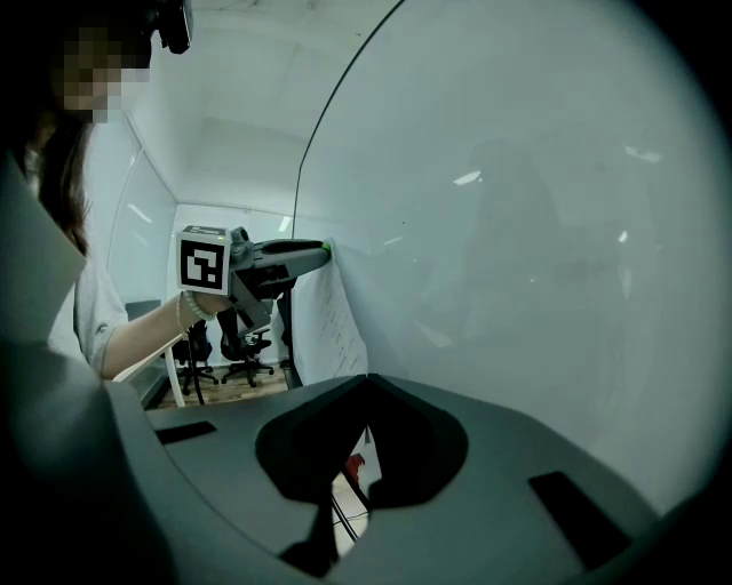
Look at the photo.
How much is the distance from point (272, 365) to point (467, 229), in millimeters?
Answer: 3129mm
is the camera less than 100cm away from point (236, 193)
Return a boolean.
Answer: false
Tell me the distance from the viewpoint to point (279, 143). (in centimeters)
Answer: 218.7cm
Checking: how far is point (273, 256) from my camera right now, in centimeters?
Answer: 20.9cm
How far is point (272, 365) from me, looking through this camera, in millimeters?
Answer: 2473mm
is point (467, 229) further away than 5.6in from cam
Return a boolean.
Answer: false
